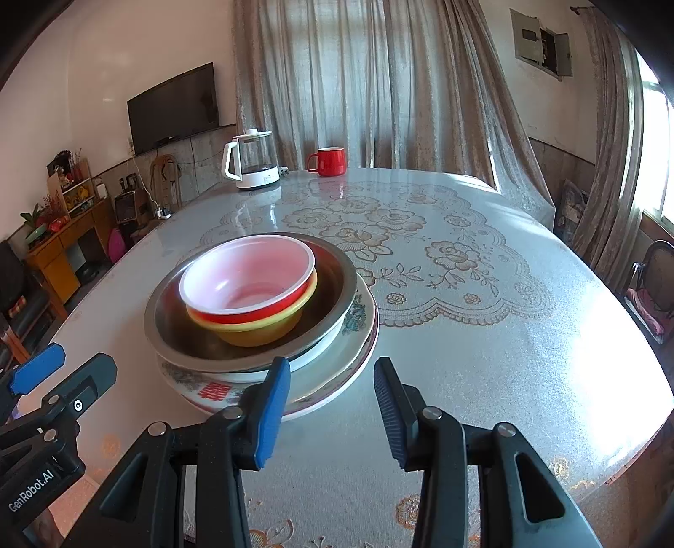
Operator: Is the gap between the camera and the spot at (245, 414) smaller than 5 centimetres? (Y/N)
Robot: N
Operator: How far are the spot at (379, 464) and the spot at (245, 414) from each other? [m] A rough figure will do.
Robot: 0.12 metres
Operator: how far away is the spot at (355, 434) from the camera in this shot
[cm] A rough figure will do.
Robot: 17 centimetres
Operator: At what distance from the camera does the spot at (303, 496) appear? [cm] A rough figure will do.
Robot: 13 centimetres
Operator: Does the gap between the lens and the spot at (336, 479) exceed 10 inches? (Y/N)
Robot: N
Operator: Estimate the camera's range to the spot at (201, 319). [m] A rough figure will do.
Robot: 0.17 metres
